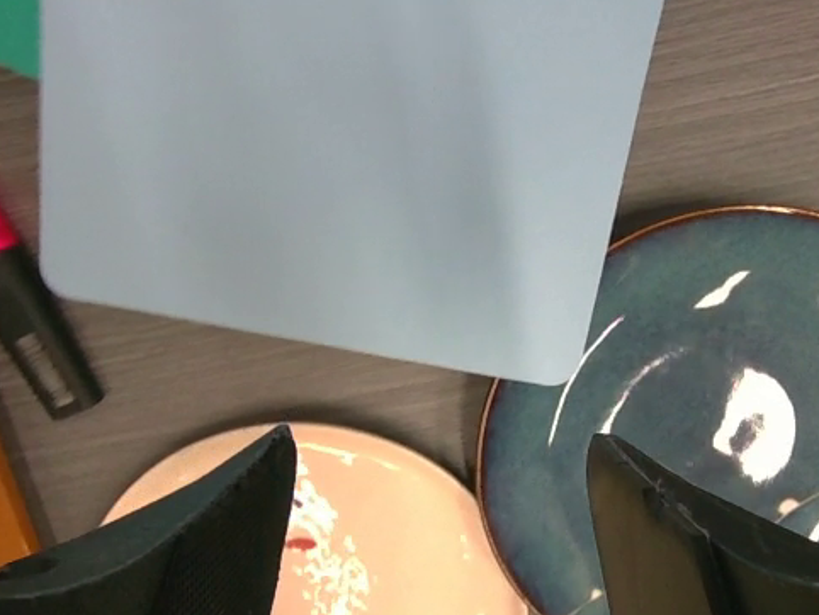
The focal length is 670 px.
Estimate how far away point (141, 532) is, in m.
0.088
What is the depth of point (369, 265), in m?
0.263
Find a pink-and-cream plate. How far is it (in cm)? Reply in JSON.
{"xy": [393, 597], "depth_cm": 31.8}
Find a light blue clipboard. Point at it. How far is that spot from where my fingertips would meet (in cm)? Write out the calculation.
Where the fingertips would meet: at (447, 444), depth ≈ 14.9 cm
Light blue clipboard: at (342, 140), depth ≈ 25.2 cm
Ahead = object depth - fingertip depth = 25.2 - 14.9 = 10.3 cm
Right of the fingertips ≈ -4.2 cm
Down from the fingertips ≈ -10.2 cm
Total distance = √(ahead² + right² + down²) = √(10.3² + (-4.2)² + (-10.2)²) = 15.1 cm
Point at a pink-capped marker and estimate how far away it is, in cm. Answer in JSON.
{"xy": [11, 291], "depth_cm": 27.1}
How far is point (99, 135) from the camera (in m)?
0.250
